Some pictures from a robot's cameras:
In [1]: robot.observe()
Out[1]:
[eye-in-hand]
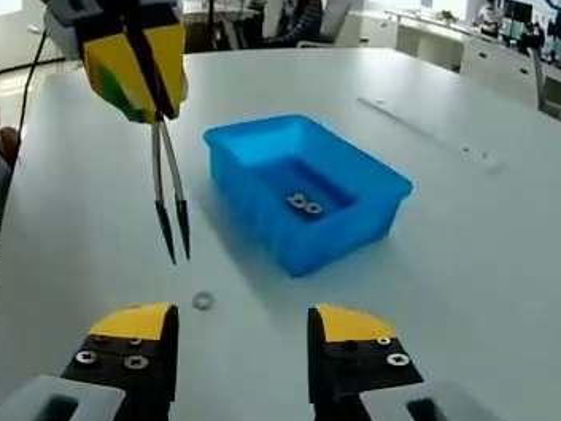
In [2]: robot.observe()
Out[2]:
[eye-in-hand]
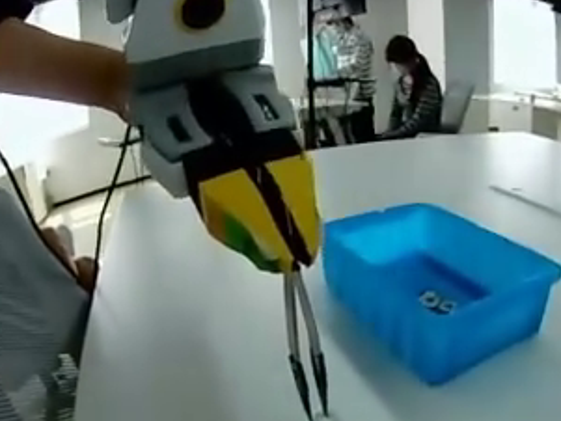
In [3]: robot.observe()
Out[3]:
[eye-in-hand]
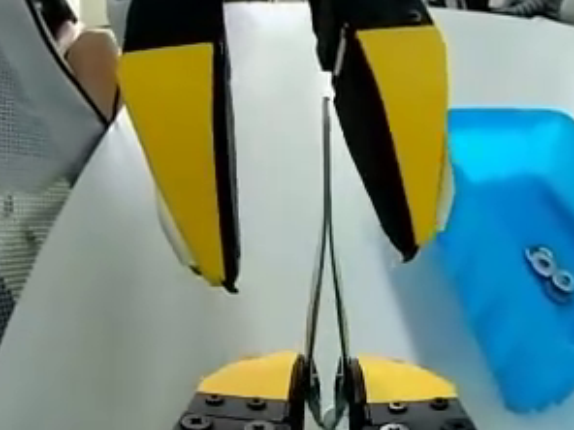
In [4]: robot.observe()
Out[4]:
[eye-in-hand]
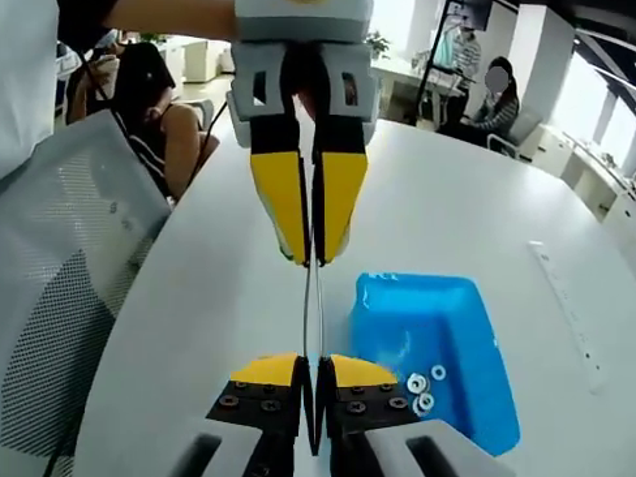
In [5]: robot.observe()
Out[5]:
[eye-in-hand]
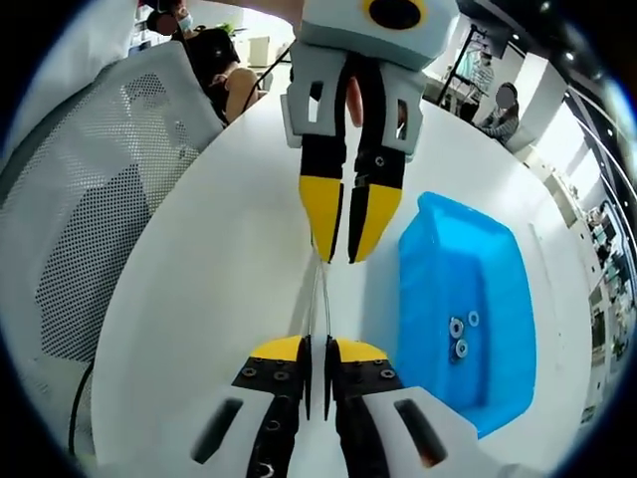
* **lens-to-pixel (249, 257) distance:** 14.5 centimetres
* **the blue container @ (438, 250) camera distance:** 10.9 centimetres
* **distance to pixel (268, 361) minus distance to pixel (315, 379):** -3.1 centimetres
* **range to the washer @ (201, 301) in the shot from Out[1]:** 21.8 centimetres
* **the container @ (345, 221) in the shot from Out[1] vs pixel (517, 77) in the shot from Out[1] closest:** the container @ (345, 221) in the shot from Out[1]
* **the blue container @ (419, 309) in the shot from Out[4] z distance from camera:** 25.4 centimetres
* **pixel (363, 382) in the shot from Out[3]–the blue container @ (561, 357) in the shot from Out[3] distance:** 6.4 centimetres
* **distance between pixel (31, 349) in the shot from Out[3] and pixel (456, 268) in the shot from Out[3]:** 20.4 centimetres
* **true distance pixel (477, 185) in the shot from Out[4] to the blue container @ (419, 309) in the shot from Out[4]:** 39.5 centimetres
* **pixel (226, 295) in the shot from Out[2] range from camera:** 34.4 centimetres
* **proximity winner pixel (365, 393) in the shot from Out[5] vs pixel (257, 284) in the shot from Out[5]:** pixel (365, 393) in the shot from Out[5]
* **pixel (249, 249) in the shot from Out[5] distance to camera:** 14.8 centimetres
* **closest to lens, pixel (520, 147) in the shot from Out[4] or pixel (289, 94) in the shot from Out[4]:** pixel (289, 94) in the shot from Out[4]
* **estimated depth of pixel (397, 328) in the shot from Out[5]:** 13.5 centimetres
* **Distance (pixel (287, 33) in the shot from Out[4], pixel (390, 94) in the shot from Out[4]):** 295.6 centimetres
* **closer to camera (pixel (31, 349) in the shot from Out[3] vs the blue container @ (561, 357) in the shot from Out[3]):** the blue container @ (561, 357) in the shot from Out[3]
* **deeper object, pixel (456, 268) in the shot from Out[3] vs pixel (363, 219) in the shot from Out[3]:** pixel (363, 219) in the shot from Out[3]
